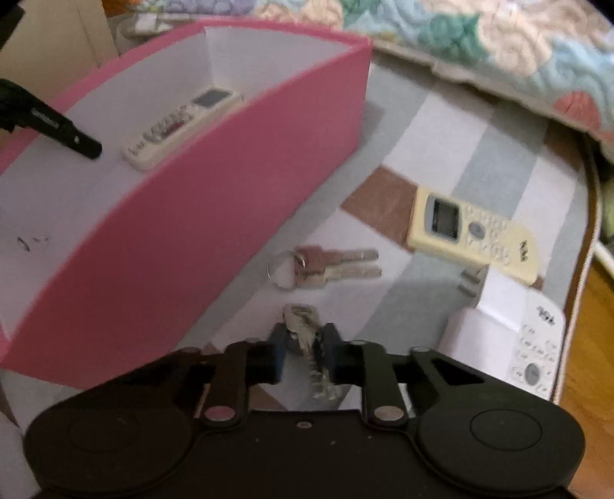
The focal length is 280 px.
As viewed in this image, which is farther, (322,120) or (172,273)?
(322,120)

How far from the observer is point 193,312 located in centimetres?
16.8

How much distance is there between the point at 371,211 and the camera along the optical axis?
218 mm

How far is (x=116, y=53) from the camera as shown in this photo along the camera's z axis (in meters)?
0.237

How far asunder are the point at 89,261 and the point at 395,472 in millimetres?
110

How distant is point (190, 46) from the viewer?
22.5 centimetres

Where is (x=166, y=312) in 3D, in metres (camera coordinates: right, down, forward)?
(-0.074, 0.025, 0.143)

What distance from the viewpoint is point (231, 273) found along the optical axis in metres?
0.186

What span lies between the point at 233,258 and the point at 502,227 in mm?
209

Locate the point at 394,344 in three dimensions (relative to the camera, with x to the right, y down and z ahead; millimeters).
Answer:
(58, 49, 171)

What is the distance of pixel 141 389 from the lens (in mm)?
60

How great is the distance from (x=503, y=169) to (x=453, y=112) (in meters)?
0.076

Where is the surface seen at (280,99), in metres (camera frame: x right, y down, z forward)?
(-0.011, -0.082, 0.124)

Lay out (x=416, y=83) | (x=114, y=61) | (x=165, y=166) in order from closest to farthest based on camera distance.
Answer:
(x=165, y=166) < (x=114, y=61) < (x=416, y=83)

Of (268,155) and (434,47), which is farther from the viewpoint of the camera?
(434,47)

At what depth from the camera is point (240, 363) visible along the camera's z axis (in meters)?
0.080

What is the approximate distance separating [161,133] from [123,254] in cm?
21.4

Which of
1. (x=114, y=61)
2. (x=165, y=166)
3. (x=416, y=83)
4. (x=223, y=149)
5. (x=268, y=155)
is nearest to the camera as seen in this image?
(x=165, y=166)

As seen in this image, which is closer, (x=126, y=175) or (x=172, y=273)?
(x=172, y=273)

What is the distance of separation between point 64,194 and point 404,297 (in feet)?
1.047

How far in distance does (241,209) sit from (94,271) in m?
0.087

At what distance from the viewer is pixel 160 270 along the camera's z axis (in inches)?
4.80

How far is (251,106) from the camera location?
0.112 metres
